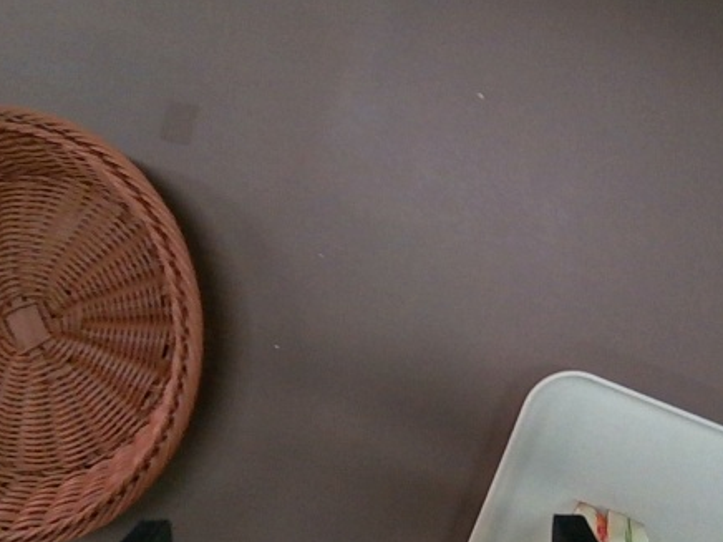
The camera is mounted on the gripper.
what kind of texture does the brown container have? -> a woven, wicker-like texture
What distance separates the basket near (30, 324) from the camera? -> 18.9 inches
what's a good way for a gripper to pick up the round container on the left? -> pinch it by the rim
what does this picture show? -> a brown wicker basket on the left and a white tray with a small, partly visible item in it at the bottom right, both on a plain grey-brown surface.
Please estimate how far point (35, 10) lies from the basket near (30, 324). -> 9.2 inches
